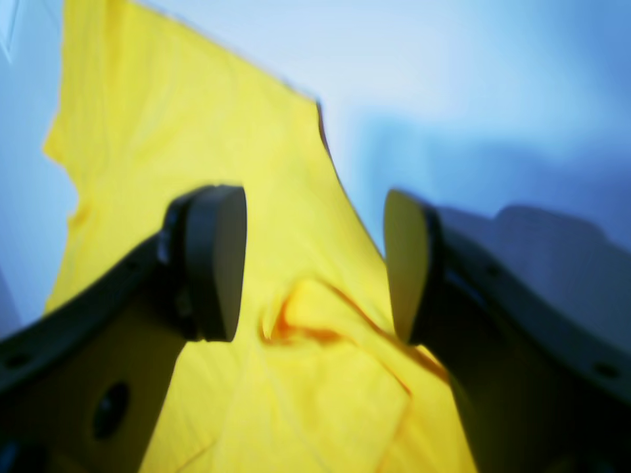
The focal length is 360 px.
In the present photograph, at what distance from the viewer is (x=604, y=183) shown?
139 mm

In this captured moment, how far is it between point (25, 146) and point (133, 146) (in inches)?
11.28

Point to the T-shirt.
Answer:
[309, 322]

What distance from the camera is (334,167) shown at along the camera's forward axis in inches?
8.22

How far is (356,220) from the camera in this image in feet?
0.670

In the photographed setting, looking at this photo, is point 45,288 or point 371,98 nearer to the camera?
point 371,98

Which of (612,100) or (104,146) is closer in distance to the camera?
(612,100)

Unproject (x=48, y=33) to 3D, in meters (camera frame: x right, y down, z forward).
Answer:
(-0.297, -0.226, 0.393)

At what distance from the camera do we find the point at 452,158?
0.172 m

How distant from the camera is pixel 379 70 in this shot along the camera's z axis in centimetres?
18.8

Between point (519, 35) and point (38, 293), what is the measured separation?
0.671 metres

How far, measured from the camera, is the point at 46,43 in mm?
401

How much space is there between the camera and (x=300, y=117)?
0.217 m

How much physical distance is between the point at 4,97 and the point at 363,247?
0.597 metres

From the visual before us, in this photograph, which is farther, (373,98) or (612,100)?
(373,98)

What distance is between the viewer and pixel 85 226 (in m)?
0.410

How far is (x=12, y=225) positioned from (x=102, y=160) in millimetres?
352

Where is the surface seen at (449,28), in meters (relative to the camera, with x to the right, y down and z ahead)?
(0.061, -0.095, 0.165)
